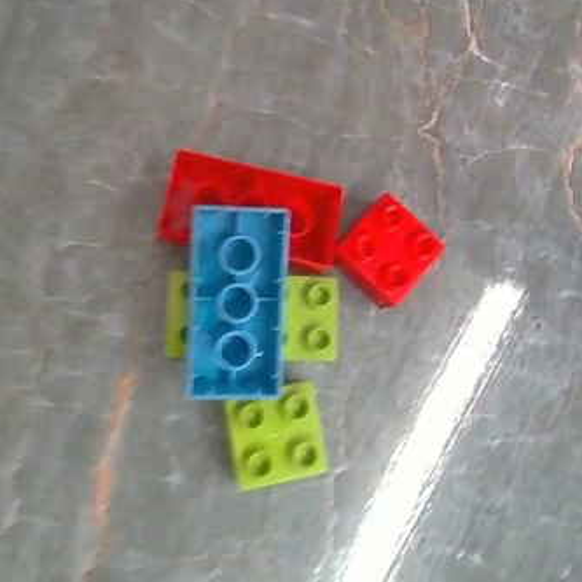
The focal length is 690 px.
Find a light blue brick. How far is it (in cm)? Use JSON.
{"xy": [238, 301], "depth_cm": 23.3}
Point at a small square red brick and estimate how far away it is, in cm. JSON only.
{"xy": [392, 249], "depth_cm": 26.1}
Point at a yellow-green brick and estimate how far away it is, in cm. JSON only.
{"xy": [313, 318], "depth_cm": 25.8}
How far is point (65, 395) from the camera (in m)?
0.248
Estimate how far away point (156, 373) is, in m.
0.254
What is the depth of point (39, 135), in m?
0.267
